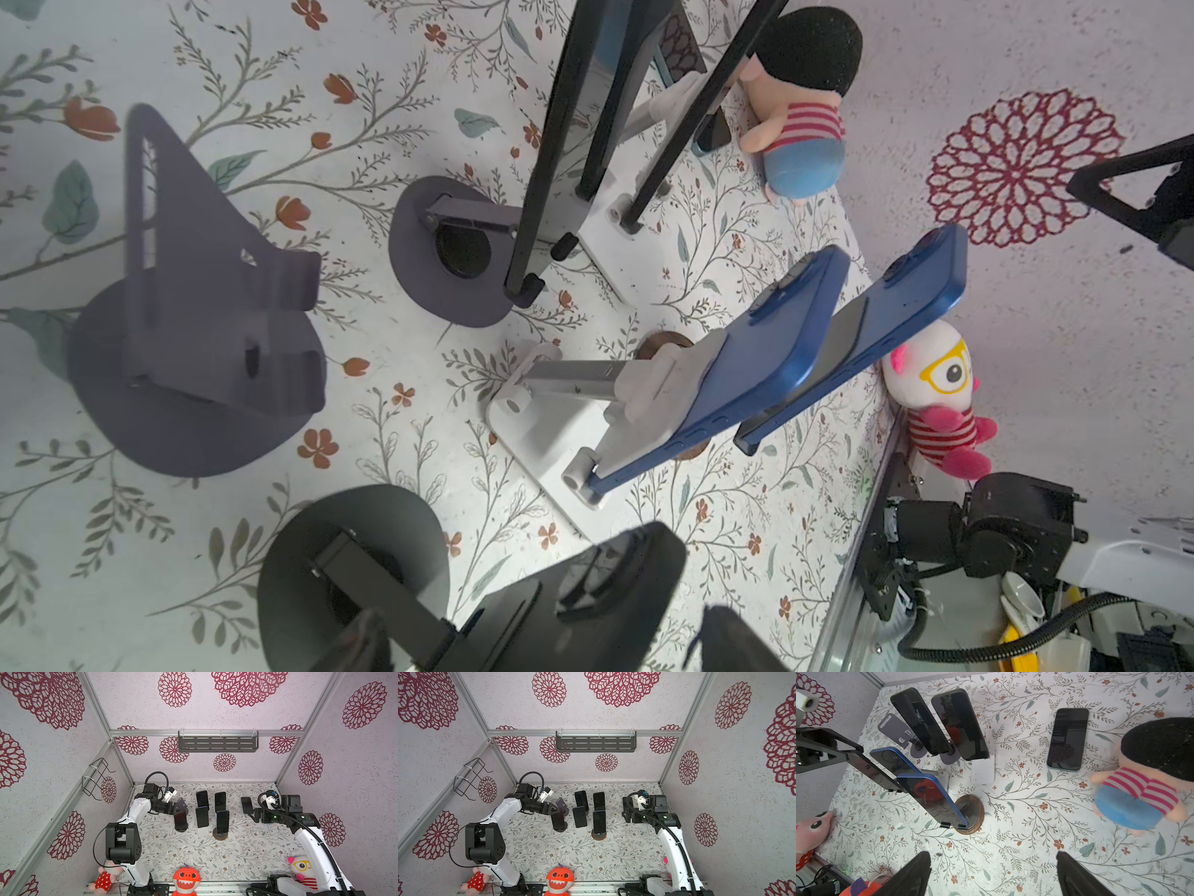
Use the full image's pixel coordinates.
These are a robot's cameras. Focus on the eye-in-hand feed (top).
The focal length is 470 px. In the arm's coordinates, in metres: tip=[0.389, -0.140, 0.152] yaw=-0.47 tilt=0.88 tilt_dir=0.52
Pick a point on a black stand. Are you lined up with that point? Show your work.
Black stand: pixel (292, 607)
Where the gripper would land if it went straight down: (549, 638)
Offset right in the picture ≈ -0.027 m
Offset up in the picture ≈ -0.017 m (measured in the arm's xy plane; from this camera angle, the point appears above the landing spot)
Picture right, in the arm's axes = (cos(yaw), sin(yaw)) = (cos(-0.47), sin(-0.47)) = (0.892, -0.453)
Picture up, in the arm's axes = (-sin(yaw), cos(yaw)) = (0.453, 0.892)
Move = offset right * picture right + offset up * picture up = -0.027 * (0.892, -0.453) + (-0.017) * (0.453, 0.892) = (-0.032, -0.003) m
Goal = tip + move = (0.389, -0.140) + (-0.032, -0.003) = (0.357, -0.143) m
Length of the move = sqrt((-0.032)^2 + (-0.003)^2) = 0.032 m
Lined up (within 0.02 m)? 0.032 >= 0.02, so no
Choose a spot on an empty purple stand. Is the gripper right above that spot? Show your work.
Empty purple stand: pixel (197, 300)
Where the gripper would land if it went straight down: (549, 638)
Offset right in the picture ≈ -0.068 m
Offset up in the picture ≈ 0.070 m
Picture right, in the arm's axes = (cos(yaw), sin(yaw)) = (cos(-0.47), sin(-0.47)) = (0.892, -0.453)
Picture up, in the arm's axes = (-sin(yaw), cos(yaw)) = (0.453, 0.892)
Move = offset right * picture right + offset up * picture up = -0.068 * (0.892, -0.453) + 0.070 * (0.453, 0.892) = (-0.029, 0.093) m
Goal = tip + move = (0.389, -0.140) + (-0.029, 0.093) = (0.360, -0.047) m
Length of the move = sqrt((-0.029)^2 + 0.093^2) = 0.097 m
Lined up (within 0.02 m)? 0.097 >= 0.02, so no
